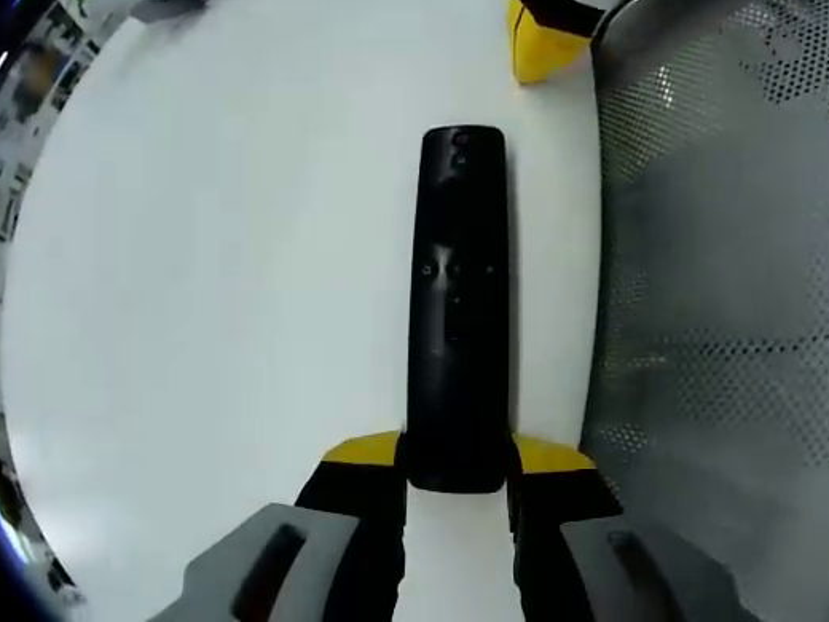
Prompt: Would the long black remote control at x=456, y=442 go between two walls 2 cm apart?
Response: No.

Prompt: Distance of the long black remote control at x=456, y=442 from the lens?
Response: I'd say 9.8 cm.

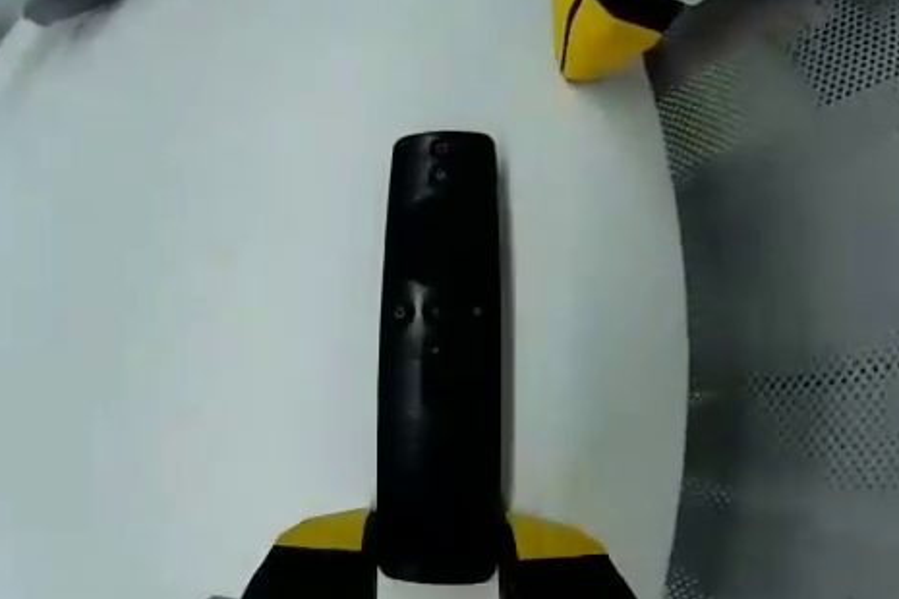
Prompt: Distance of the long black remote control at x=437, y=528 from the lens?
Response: I'd say 9.8 cm.

